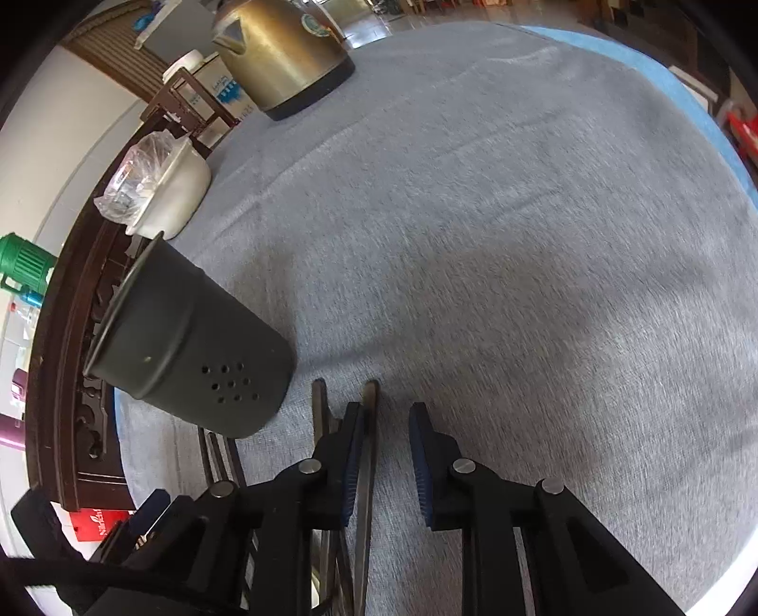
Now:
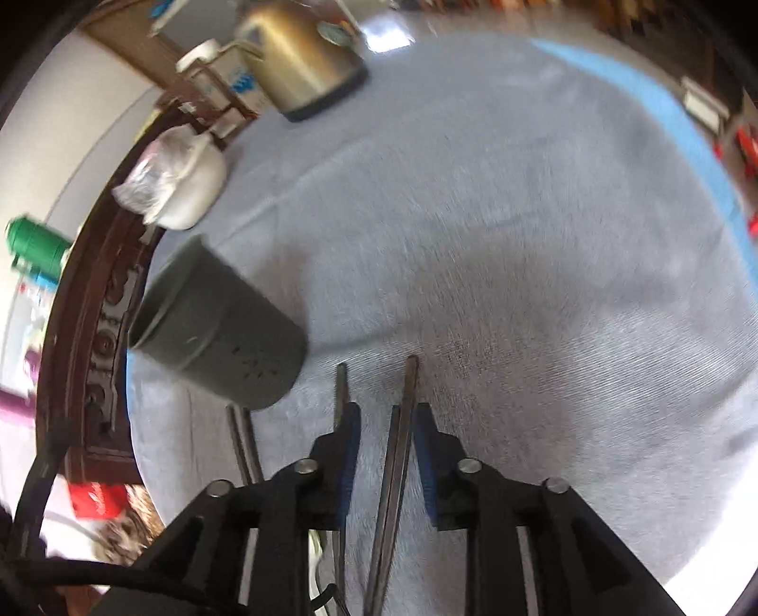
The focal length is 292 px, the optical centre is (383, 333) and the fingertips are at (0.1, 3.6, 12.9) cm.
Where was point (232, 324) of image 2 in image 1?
[197, 337]
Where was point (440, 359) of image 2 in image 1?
[459, 370]
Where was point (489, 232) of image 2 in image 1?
[504, 214]
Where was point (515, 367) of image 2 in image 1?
[553, 375]
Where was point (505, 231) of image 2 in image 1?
[523, 212]
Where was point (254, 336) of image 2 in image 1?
[227, 350]
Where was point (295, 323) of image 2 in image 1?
[280, 335]
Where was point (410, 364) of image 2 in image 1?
[421, 377]
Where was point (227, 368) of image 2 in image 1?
[198, 391]
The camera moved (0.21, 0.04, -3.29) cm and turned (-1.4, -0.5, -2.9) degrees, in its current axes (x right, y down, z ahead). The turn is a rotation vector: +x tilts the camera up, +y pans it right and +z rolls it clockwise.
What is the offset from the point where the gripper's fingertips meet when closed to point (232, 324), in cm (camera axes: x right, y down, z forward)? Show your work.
Same point in image 1: (197, 337)
Lens distortion: too large to triangulate
Estimated depth ~ 14.3 cm
Right of the camera ~ -8.2 cm
Down from the camera ~ -0.5 cm
Offset = (right, down, depth) - fingertips = (-8.2, -0.5, 14.3) - (0.1, 3.6, 12.9) = (-8.3, -4.1, 1.4) cm
Between the fingers? no
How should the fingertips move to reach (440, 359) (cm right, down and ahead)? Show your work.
Same point in image 1: (459, 370)
Lens distortion: small
Without the rotation = (459, 370) rotated by (1.4, 0.5, 2.9) degrees = (460, 367)
Shift in x = 460 - 440 = 20 px
Pixels from centre = 460 - 383 = 77 px
Depth = (focal length * move right - pixels from centre * move ahead) / shift = (292 * 0.21 - 77 * (-3.29)) / 20 = (61.32 - (-253.33)) / 20 = 314.65 / 20 = 15.7 cm
Right of the camera = (x - centre x) * depth / focal length = (440 - 383) * 15.7 / 292 = 3.1 cm
Down from the camera = (y - centre y) * depth / focal length = (359 - 333) * 15.7 / 292 = 1.4 cm
Offset = (right, down, depth) - fingertips = (3.1, 1.4, 15.7) - (0.1, 3.6, 12.9) = (3.0, -2.2, 2.8) cm
Between the fingers? no
